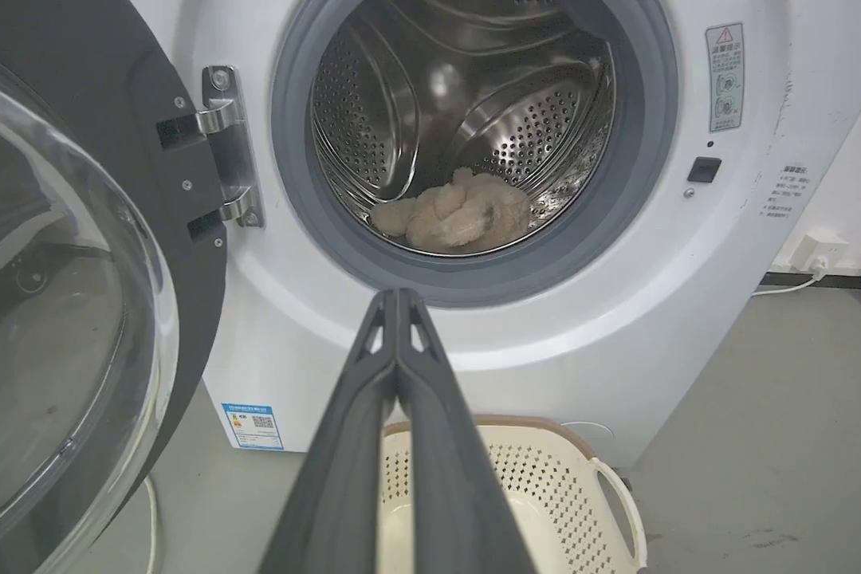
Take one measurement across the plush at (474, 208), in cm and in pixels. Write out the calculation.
True size ≈ 18.1 cm
Edges: (407, 239), (519, 189)
Size in the image = √((519 − 407)² + (239 − 189)²) = 123 px
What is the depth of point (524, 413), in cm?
49.7
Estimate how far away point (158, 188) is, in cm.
26.6
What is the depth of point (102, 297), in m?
0.255
